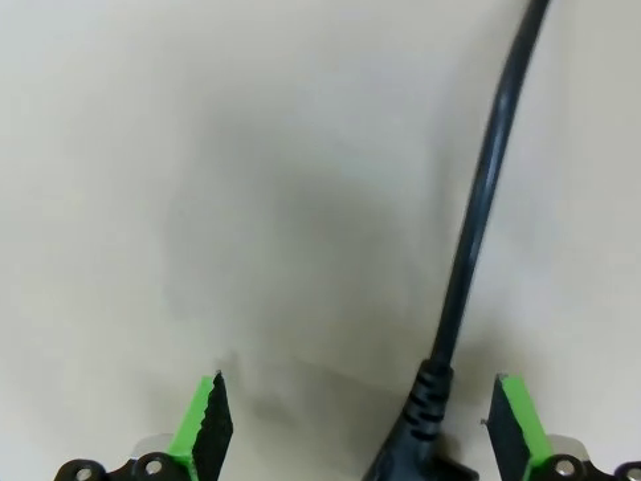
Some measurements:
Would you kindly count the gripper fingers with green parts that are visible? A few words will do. Two fingers.
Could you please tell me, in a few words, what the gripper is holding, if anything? Nothing; the jaws are open.
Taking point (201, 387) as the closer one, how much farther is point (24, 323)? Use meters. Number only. 0.039
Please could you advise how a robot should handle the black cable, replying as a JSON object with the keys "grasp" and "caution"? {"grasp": "Close the jaws gently around the thicker ribbed part at the cable's lower end", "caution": "Avoid pulling hard on the cord or bending it sharply"}
